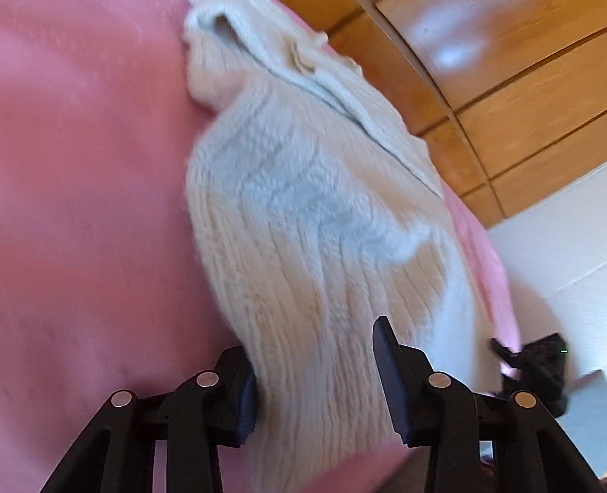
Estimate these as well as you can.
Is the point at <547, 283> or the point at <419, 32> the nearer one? the point at <419, 32>
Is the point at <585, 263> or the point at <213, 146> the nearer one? the point at <213, 146>
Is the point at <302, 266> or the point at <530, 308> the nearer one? the point at <302, 266>
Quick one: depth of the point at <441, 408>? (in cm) 6 centimetres
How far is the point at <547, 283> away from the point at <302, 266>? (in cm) 126 centimetres
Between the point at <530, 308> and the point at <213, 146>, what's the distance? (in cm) 130 centimetres
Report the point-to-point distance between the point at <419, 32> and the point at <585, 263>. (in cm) 106 centimetres
